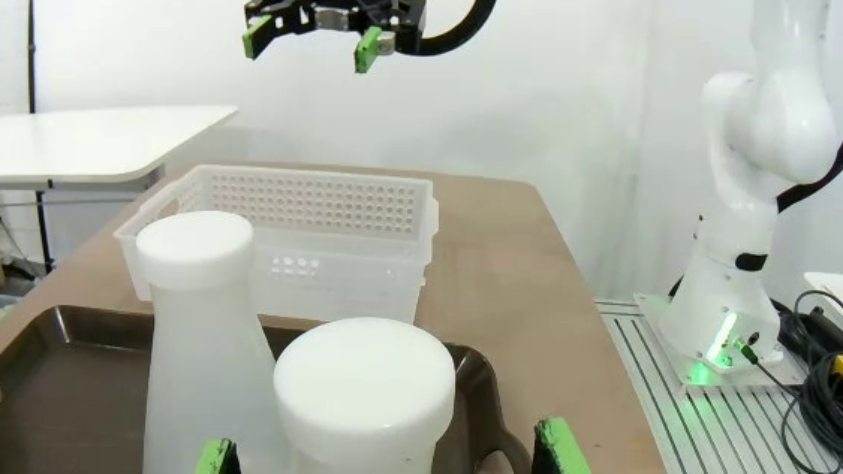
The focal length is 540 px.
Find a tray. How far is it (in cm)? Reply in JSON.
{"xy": [45, 468], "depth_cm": 30.8}
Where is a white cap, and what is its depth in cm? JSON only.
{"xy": [195, 250], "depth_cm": 20.7}
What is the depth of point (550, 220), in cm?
72.1
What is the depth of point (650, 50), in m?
1.265
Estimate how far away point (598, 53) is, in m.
1.294
